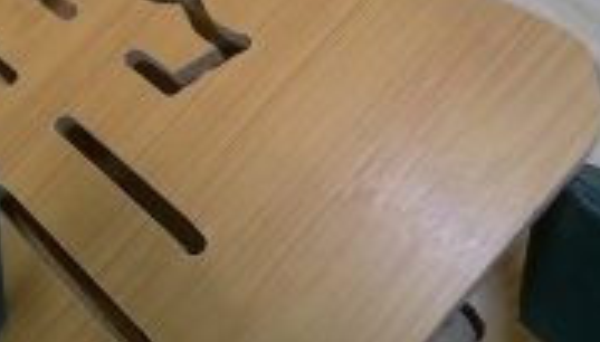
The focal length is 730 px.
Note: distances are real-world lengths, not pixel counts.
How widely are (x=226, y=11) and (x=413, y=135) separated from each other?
0.110 ft

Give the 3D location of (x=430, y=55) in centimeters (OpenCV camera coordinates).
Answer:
(1.6, -1.5, 9.6)

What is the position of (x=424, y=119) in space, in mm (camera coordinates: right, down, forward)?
(15, -6, 93)

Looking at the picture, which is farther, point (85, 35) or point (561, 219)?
point (85, 35)

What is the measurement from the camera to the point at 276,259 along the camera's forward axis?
0.090 m

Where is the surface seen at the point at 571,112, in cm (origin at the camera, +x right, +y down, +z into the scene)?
(3.1, -0.7, 9.0)

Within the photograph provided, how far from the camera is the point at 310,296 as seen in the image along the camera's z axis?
0.286ft

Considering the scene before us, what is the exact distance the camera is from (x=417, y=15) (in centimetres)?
9.9

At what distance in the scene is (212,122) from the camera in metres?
0.098

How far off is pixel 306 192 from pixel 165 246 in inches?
0.76

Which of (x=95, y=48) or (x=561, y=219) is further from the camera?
(x=95, y=48)

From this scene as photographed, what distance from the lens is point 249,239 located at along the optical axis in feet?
0.299

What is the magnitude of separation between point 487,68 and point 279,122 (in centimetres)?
2.7

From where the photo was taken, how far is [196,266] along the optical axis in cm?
9.1

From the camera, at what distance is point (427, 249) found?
0.087 meters

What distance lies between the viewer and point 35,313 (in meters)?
0.092

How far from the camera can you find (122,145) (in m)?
0.099

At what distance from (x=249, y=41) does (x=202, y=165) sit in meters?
0.020

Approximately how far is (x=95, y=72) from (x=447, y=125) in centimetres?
5.1
